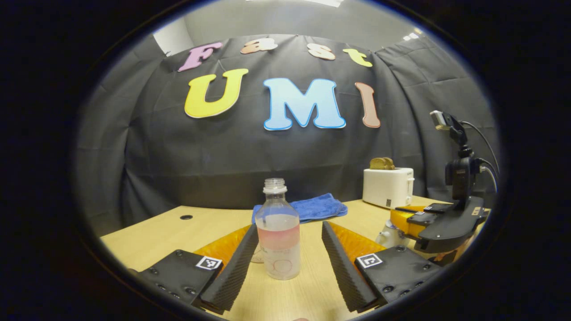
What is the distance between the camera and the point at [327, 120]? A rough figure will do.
624mm
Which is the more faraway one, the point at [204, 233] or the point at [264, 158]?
The point at [264, 158]
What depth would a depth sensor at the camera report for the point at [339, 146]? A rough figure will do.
637mm
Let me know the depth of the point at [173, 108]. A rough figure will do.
544mm
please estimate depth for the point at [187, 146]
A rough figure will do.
559mm
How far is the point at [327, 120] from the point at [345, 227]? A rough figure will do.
520mm
